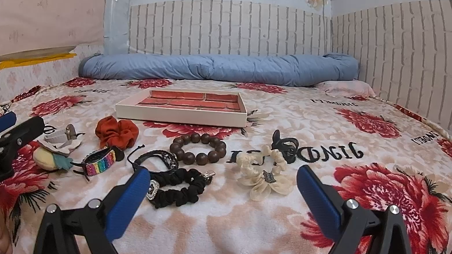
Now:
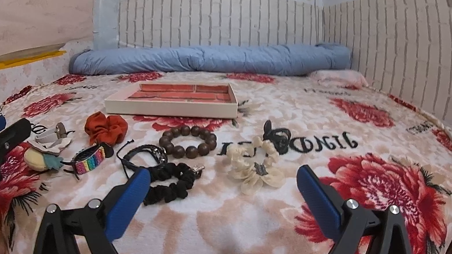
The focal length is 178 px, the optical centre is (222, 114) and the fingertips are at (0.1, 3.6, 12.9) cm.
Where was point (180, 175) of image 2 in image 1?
[191, 180]
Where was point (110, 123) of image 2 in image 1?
[121, 128]
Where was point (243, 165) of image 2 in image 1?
[253, 173]
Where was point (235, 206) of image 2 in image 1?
[244, 212]
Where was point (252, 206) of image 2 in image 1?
[260, 212]
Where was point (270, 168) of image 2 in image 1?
[278, 176]
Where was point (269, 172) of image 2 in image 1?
[277, 180]
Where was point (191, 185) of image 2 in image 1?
[202, 190]
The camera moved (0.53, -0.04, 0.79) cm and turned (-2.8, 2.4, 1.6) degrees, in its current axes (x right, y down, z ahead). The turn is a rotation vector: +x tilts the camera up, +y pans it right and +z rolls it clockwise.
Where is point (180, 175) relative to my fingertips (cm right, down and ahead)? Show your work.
In image 1: (191, 180)
Lens distortion: small
Without the rotation = (191, 180) rotated by (2.8, -2.4, -1.6) degrees = (186, 172)
Disparity in x = 186 - 180 = 6 px, too small to triangulate
Depth ~ 17.9 cm
Right of the camera ~ -4.5 cm
Down from the camera ~ 6.6 cm
From the fingertips = (right, down, depth) - fingertips = (-4.5, 6.6, 17.9) - (0.1, 3.6, 12.9) = (-4.6, 3.0, 5.0) cm
Would closing now pinch that exact spot? no
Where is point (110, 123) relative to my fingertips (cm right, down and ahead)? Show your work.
In image 1: (121, 128)
Lens distortion: too large to triangulate
Depth ~ 28.3 cm
Right of the camera ~ -20.8 cm
Down from the camera ~ 1.8 cm
From the fingertips = (right, down, depth) - fingertips = (-20.8, 1.8, 28.3) - (0.1, 3.6, 12.9) = (-20.9, -1.8, 15.4) cm
Would closing now pinch that exact spot? no
